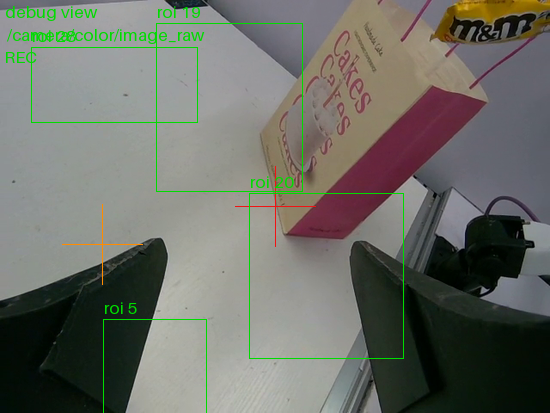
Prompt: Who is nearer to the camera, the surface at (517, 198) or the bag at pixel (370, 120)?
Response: The bag at pixel (370, 120).

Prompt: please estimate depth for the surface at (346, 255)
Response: ~515 mm.

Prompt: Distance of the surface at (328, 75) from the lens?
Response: ~436 mm.

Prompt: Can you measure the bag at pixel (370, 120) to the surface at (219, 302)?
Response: ~259 mm.

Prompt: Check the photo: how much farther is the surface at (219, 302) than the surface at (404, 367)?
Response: ~296 mm.

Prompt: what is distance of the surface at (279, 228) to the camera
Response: ~490 mm.

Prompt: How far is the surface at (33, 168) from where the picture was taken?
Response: ~383 mm.

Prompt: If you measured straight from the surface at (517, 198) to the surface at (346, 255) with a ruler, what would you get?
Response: ~461 mm.

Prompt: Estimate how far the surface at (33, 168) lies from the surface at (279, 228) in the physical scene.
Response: ~314 mm.

